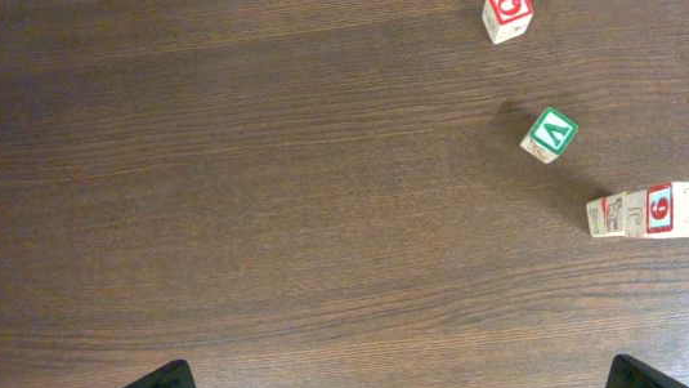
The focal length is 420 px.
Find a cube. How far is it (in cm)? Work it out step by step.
Location: (499, 21)
Opposite edges: (483, 21), (529, 21)
Apparent span = 529 − 483 = 46 px
Physical span ≈ 3.9 cm
Depth = focal length × physical span ÷ apparent span = 420 × 3.9 ÷ 46 = 35.6 cm
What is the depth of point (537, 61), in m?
0.365
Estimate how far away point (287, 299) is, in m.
0.364
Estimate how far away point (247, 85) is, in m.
0.378
